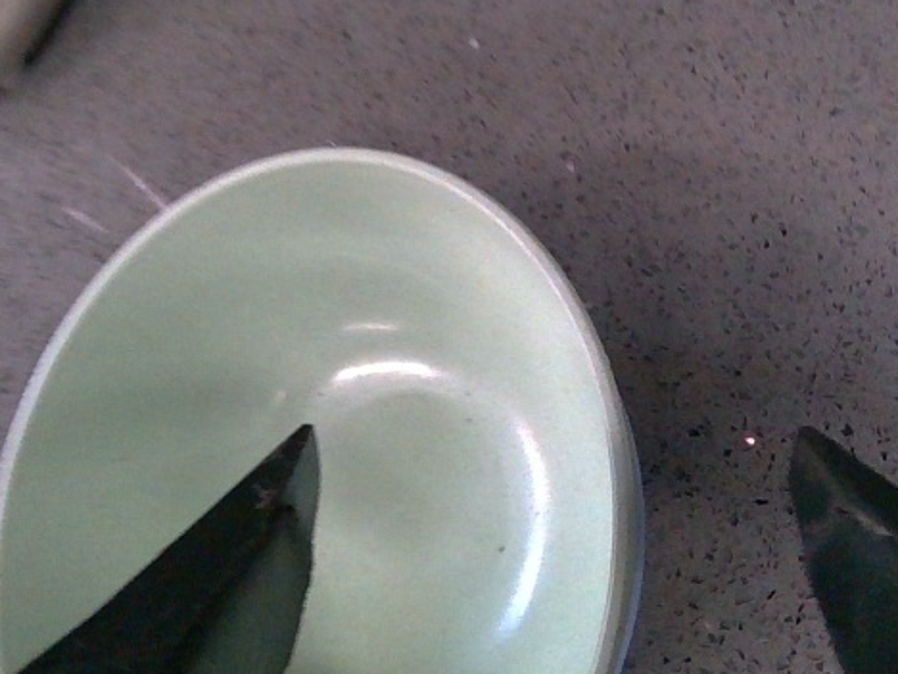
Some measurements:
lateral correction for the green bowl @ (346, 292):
Left.
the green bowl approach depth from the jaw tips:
83 millimeters.
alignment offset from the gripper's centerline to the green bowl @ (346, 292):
Left 40 millimeters / down 27 millimeters.
